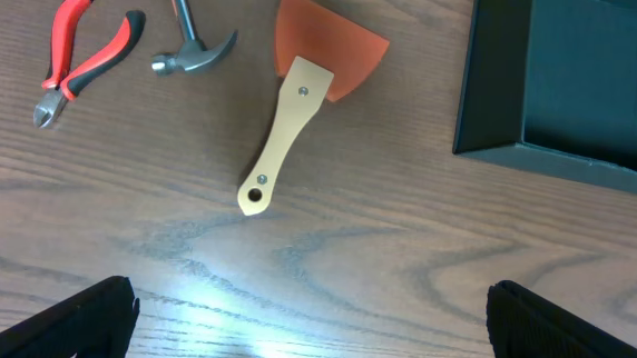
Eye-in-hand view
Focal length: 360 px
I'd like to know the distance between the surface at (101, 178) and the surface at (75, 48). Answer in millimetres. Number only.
102
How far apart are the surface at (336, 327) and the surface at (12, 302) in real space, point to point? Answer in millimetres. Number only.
238
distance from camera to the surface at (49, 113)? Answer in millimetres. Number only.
257
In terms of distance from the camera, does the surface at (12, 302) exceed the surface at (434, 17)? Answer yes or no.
No
